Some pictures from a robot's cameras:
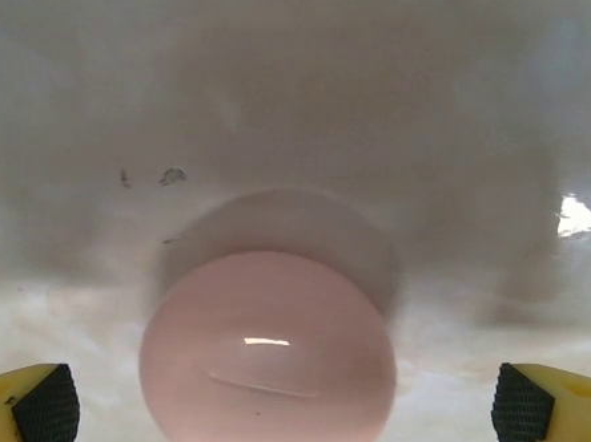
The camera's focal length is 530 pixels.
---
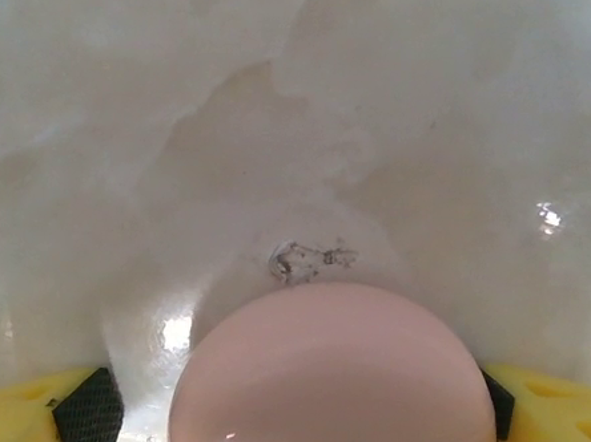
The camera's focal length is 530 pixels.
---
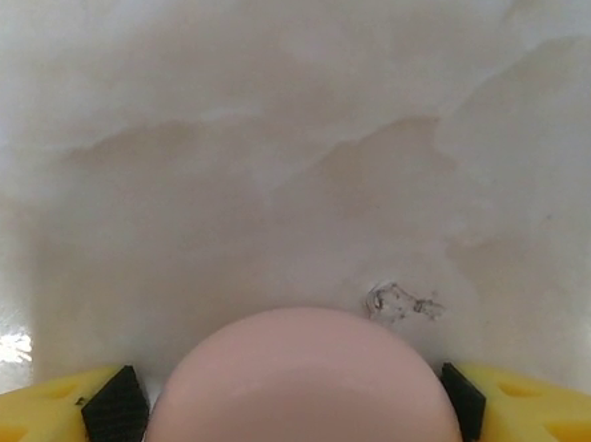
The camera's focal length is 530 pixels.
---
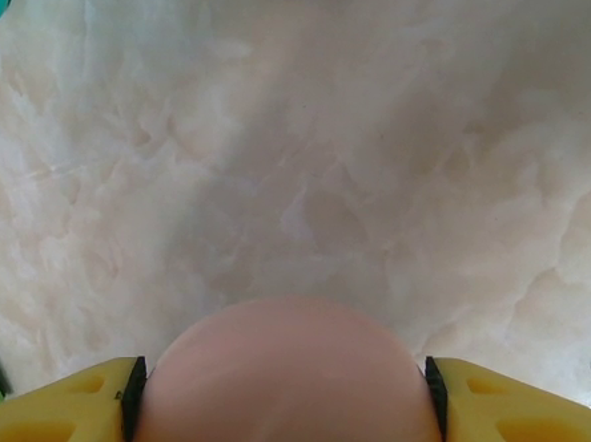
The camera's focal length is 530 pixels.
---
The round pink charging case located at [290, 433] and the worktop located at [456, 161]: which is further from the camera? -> The worktop lies farther out.
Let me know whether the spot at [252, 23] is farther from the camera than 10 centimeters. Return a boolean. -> True
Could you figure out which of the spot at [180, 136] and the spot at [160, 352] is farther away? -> That would be the spot at [160, 352].
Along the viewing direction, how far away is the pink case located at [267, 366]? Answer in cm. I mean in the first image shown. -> 9.3 centimeters from the camera.
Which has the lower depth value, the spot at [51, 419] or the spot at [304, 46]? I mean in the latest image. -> The spot at [51, 419] is the nearer one.
